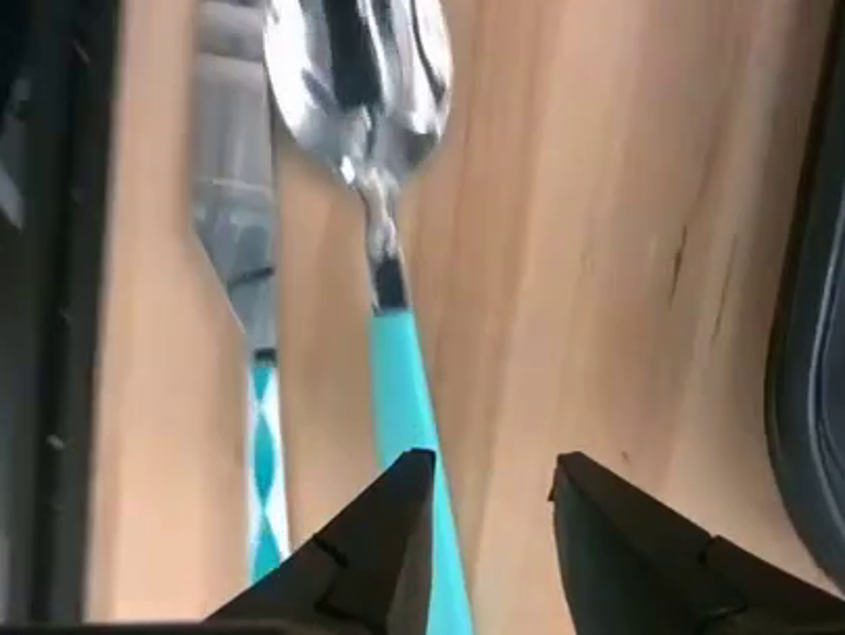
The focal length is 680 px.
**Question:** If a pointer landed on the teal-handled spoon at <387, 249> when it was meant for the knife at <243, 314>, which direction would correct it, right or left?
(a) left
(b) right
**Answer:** a

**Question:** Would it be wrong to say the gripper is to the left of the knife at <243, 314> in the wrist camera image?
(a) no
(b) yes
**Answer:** b

